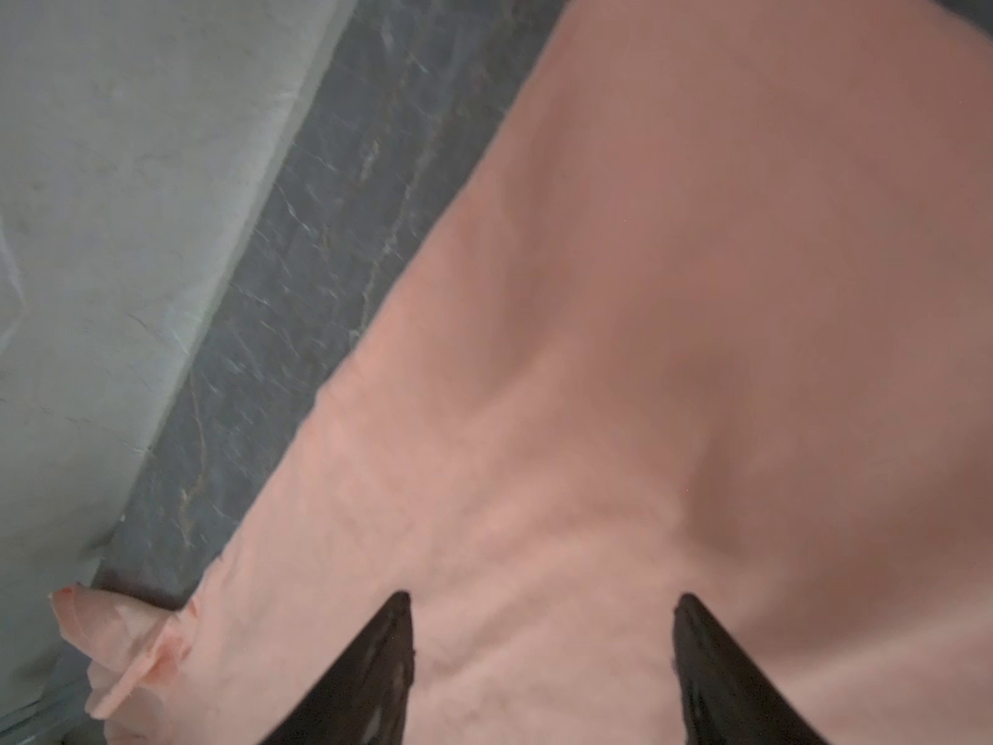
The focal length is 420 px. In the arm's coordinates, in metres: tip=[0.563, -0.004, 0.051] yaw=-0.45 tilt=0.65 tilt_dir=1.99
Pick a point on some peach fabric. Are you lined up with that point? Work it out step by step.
Peach fabric: at (763, 350)
Going straight down, the gripper lands at: (596, 548)
Offset right in the picture ≈ 0.043 m
Offset up in the picture ≈ 0.055 m
Picture right, in the arm's axes = (cos(yaw), sin(yaw)) = (cos(-0.45), sin(-0.45)) = (0.900, -0.435)
Picture up, in the arm's axes = (-sin(yaw), cos(yaw)) = (0.435, 0.900)
Move = offset right × picture right + offset up × picture up = 0.043 × (0.900, -0.435) + 0.055 × (0.435, 0.900) = (0.063, 0.031) m
Goal = tip + move = (0.563, -0.004) + (0.063, 0.031) = (0.626, 0.027) m
Distance to move = √(0.063² + 0.031²) = 0.070 m
Lined up (within 0.02 m)? 0.070 ≥ 0.02, so no
